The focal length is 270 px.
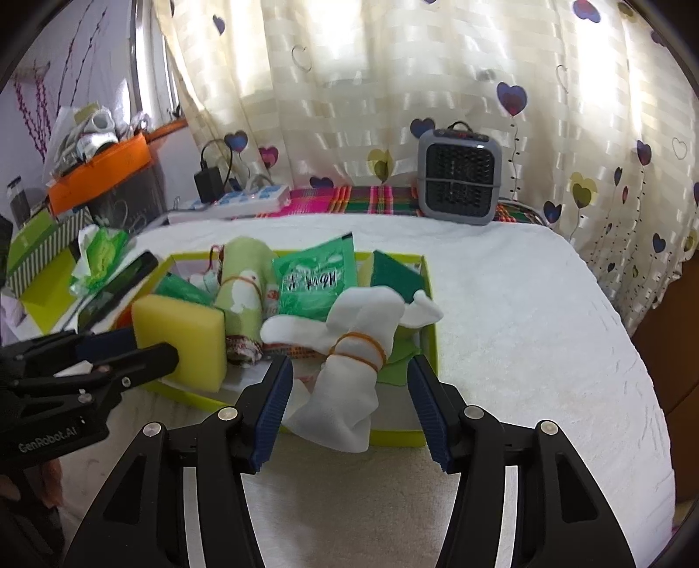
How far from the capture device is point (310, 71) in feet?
1.073

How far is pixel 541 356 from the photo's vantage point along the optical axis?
173 mm

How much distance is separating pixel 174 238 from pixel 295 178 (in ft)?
0.851

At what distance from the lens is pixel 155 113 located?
44.3 centimetres

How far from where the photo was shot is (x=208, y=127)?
0.402 meters

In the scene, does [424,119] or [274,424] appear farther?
[424,119]

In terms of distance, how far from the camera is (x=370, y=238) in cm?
32.1

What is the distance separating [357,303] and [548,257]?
281 mm

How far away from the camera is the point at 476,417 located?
2.79 inches

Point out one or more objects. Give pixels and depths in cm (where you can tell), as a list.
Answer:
- green-backed sponge (393,275): 19.5 cm
- grey heater (459,179): 31.5 cm
- orange rubber band (360,335)

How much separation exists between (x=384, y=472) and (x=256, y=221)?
368 millimetres

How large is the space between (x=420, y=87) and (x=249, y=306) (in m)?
0.420

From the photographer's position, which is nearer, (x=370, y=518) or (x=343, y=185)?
(x=370, y=518)

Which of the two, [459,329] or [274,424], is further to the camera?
[459,329]

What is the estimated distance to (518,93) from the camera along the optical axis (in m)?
0.300

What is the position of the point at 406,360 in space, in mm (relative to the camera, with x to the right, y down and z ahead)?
(40, 46, 179)

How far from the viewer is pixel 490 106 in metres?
0.336

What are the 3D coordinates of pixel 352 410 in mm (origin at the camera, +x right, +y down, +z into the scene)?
(2, 49, 106)
